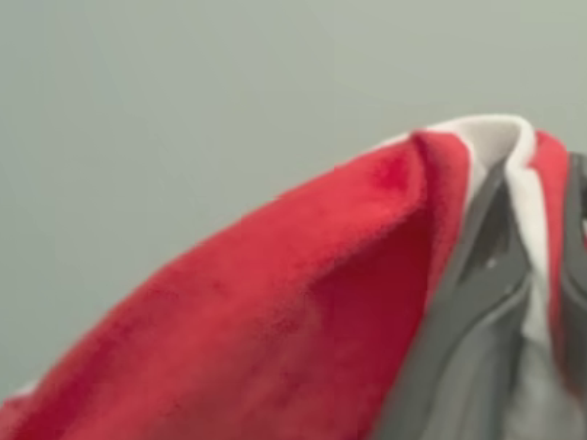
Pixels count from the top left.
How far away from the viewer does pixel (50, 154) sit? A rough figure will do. 0.57m
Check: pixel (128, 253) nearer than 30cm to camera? no
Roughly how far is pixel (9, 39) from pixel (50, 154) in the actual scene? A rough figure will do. 0.08m
